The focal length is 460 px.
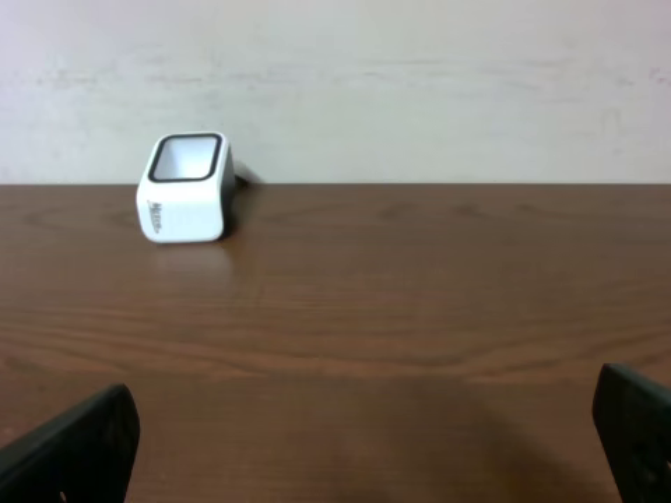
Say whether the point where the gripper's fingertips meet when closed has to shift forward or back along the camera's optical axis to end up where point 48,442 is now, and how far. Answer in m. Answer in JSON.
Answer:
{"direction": "back", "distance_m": 0.023}

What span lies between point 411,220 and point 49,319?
365 millimetres

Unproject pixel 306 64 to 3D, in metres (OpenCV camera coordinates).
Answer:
(-0.033, -0.218, 0.530)

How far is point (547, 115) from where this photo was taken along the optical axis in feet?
1.733

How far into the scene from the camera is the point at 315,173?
602 millimetres

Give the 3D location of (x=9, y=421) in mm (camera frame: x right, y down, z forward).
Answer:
(-214, 111, 304)

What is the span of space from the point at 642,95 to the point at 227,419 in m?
0.555

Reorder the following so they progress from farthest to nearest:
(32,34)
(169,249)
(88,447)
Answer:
(32,34) → (169,249) → (88,447)

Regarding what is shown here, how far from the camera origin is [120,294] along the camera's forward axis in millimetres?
420

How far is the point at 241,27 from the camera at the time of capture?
518 mm

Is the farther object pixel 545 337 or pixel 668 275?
pixel 668 275

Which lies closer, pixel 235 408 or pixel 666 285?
pixel 235 408

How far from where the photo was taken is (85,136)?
0.611 m

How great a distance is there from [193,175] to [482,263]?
0.309 metres

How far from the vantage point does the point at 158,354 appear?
13.82 inches

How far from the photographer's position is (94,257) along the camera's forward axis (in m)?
0.476

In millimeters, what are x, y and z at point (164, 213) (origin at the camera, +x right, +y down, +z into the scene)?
(-174, -39, 468)

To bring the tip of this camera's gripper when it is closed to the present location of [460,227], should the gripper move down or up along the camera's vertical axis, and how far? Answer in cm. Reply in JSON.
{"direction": "up", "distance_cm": 6.1}

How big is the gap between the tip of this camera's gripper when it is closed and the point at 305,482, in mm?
188

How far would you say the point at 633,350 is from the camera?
12.91 inches

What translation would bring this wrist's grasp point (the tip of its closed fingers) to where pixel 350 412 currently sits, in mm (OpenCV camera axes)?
(6, 71, 200)

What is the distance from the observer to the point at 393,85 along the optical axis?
20.89 inches

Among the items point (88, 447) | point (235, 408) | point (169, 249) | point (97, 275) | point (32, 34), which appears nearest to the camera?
point (88, 447)

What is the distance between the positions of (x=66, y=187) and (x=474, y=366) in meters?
0.596

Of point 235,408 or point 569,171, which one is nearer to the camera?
point 235,408

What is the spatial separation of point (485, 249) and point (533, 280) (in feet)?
0.204

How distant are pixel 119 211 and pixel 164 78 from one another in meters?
0.172
